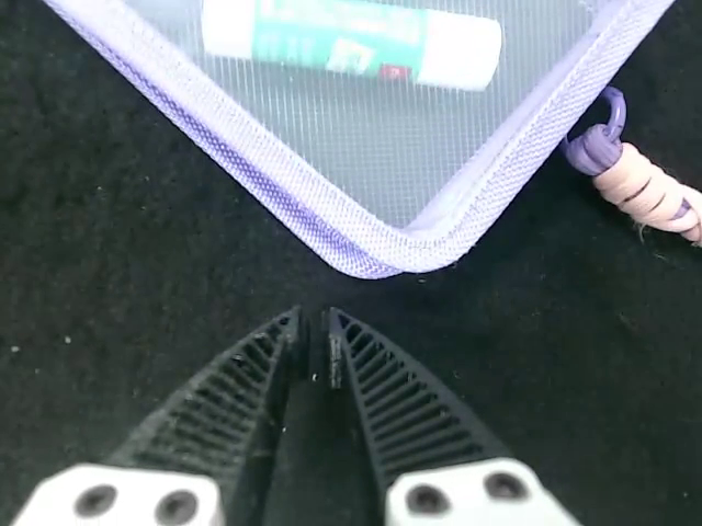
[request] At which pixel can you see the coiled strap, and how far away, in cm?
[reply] column 647, row 197, 17.5 centimetres
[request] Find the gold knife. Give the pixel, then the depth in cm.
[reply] Not found
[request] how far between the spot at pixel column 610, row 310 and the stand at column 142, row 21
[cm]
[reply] Not in the image
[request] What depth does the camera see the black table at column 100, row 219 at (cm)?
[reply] 16.2
